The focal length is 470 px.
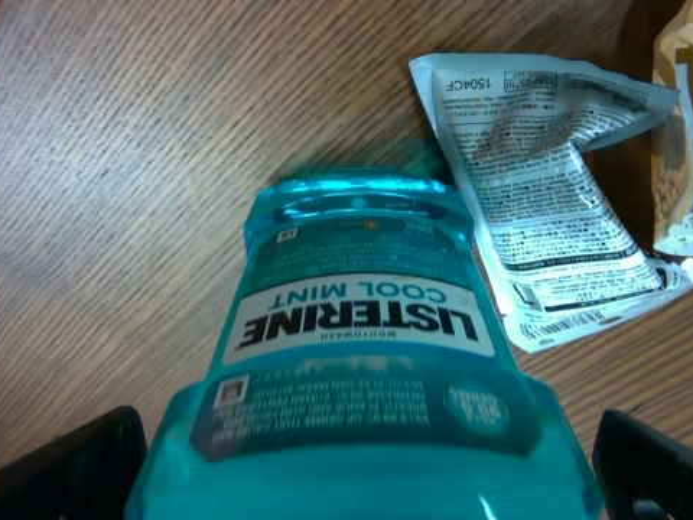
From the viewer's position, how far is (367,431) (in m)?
0.07

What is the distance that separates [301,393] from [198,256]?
0.430ft

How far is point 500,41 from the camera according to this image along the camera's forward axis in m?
0.15

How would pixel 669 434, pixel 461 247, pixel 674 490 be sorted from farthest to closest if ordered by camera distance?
pixel 669 434 → pixel 461 247 → pixel 674 490

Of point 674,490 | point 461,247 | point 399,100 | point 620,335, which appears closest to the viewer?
point 674,490

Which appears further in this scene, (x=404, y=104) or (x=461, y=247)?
(x=404, y=104)

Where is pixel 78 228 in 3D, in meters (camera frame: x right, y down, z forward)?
(-0.106, -0.012, 0.191)

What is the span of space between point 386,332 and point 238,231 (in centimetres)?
11.4

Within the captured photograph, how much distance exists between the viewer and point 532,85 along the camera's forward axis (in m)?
0.14

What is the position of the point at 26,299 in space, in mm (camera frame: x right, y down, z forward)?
(-139, 17, 209)

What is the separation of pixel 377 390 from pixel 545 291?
118 millimetres

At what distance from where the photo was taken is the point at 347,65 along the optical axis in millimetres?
157

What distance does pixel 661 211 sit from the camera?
0.470 feet

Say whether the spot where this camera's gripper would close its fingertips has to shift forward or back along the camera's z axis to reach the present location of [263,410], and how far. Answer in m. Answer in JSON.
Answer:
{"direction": "back", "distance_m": 0.017}

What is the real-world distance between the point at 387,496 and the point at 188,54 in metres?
0.15

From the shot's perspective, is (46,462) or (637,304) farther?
(637,304)

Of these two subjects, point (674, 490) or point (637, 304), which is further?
point (637, 304)

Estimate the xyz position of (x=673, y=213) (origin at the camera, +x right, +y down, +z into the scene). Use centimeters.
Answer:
(9.9, -1.4, 13.6)

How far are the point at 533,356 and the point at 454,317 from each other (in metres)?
0.14

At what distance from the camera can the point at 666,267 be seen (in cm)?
15.5

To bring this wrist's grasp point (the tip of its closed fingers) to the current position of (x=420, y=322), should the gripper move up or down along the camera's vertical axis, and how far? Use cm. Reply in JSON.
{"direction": "up", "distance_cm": 2.2}

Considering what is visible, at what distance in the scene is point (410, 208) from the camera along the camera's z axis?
0.14m

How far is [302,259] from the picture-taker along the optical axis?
0.383ft

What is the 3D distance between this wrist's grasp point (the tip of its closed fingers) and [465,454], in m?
0.03

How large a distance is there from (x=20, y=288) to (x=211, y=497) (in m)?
0.18

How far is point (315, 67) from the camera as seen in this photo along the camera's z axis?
15.8cm

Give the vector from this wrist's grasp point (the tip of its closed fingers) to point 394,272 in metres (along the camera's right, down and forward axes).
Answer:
(0.007, -0.032, 0.014)
